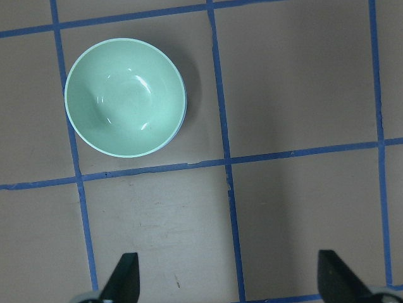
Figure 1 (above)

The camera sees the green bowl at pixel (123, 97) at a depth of 44.6 cm.
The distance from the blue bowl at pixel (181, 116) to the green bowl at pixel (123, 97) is 11.5 cm.
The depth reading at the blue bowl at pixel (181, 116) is 38.8 cm.
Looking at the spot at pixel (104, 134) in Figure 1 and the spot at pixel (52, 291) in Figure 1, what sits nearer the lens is the spot at pixel (104, 134) in Figure 1.
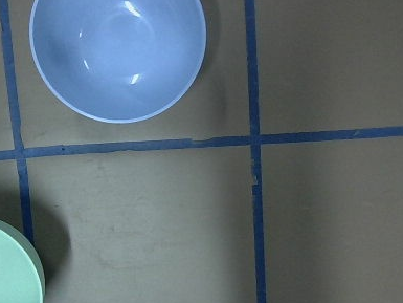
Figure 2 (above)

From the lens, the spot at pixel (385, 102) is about 49.8 cm away.
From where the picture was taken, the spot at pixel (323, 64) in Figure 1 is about 44.8 cm away.
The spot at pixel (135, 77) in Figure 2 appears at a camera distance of 46.7 cm.
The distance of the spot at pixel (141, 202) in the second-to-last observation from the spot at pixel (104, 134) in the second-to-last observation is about 12.7 cm.
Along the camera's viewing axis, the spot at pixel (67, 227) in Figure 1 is 48.1 cm out.
